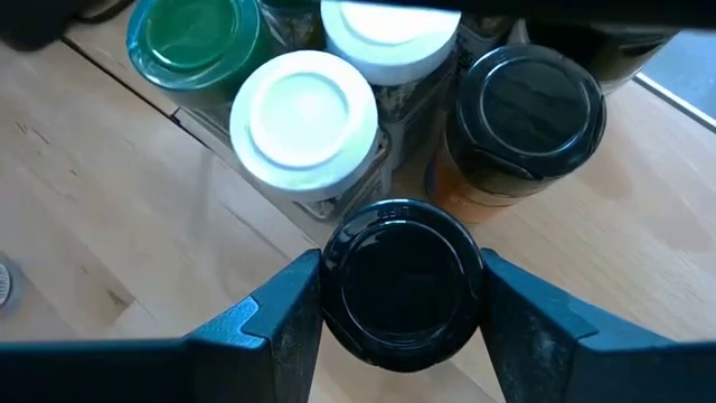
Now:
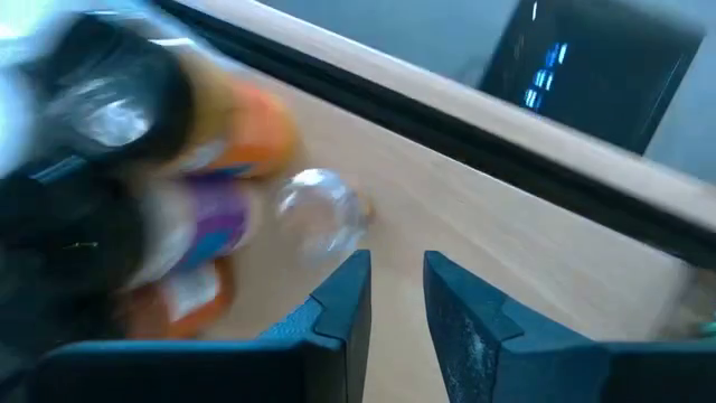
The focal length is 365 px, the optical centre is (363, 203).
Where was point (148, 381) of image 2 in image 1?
on the gripper
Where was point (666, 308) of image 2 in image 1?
out of view
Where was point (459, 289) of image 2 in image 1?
on the gripper
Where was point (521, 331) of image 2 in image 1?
on the gripper
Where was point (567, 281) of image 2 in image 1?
out of view
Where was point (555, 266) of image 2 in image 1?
out of view
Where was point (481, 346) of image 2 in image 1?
on the gripper
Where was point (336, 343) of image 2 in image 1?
on the gripper
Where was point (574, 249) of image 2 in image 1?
out of view
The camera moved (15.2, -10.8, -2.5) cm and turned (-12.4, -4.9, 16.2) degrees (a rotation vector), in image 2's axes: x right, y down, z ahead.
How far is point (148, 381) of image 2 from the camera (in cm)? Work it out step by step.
Same point in image 1: it moves with the camera, so can't triangulate
Depth ~ 3.6 cm
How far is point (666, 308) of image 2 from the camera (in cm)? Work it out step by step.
Same point in image 1: out of view, so can't triangulate
Depth ~ 18.2 cm
